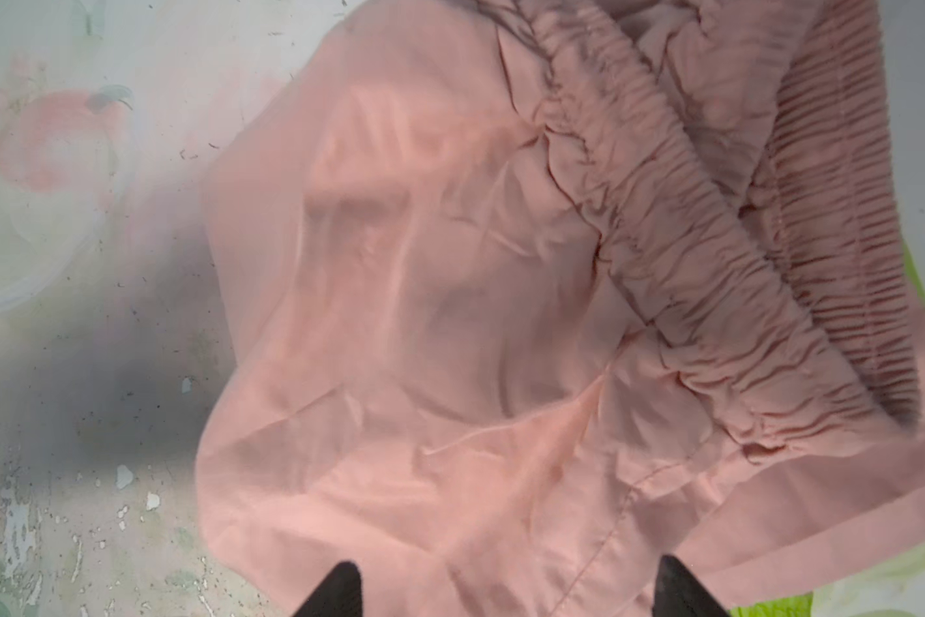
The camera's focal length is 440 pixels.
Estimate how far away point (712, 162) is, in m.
0.139
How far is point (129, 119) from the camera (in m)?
0.345
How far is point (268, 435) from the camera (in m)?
0.161
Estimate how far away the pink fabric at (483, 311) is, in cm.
14.5
